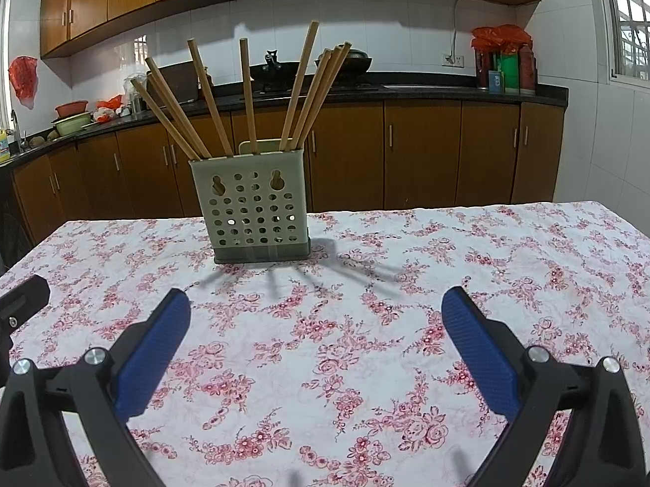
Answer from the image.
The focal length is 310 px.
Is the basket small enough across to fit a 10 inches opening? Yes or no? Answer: yes
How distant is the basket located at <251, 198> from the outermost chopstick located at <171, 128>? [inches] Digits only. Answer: 4.9
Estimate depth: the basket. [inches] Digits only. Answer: 13.8
